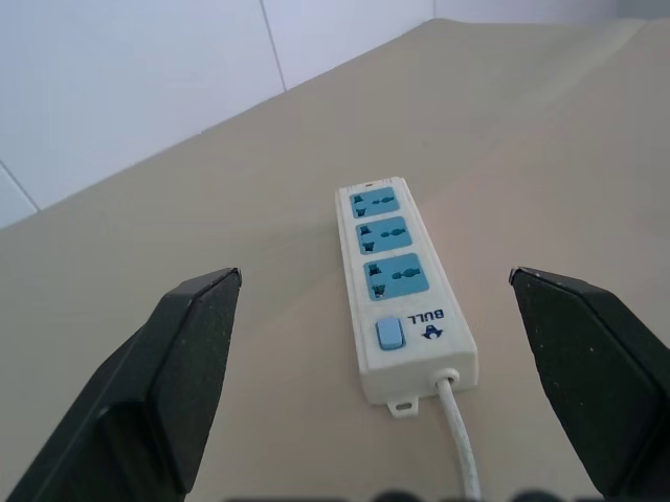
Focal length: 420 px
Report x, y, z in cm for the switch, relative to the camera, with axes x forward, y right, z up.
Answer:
(19.9, 2.6, -3.7)
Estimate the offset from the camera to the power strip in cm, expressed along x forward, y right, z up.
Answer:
(19.3, 3.7, -4.2)
